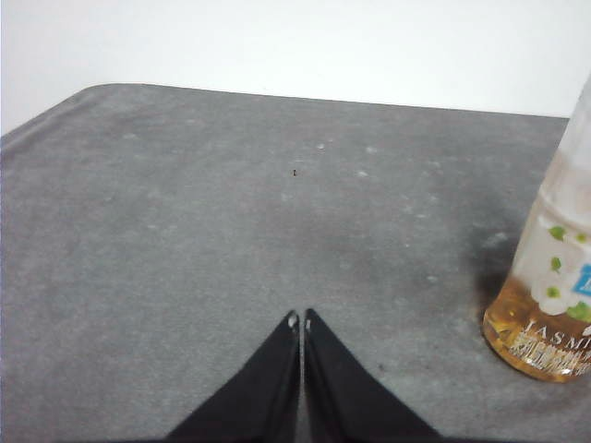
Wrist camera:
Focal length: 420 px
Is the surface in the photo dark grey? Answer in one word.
Yes

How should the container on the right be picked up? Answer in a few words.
Grip its sides gently, keeping it upright.

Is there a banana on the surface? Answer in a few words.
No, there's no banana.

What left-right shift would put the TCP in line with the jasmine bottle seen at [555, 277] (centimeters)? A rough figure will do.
Right by 12 centimeters

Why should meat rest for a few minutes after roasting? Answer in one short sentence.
Resting helps the meat keep its juices when it is cut.

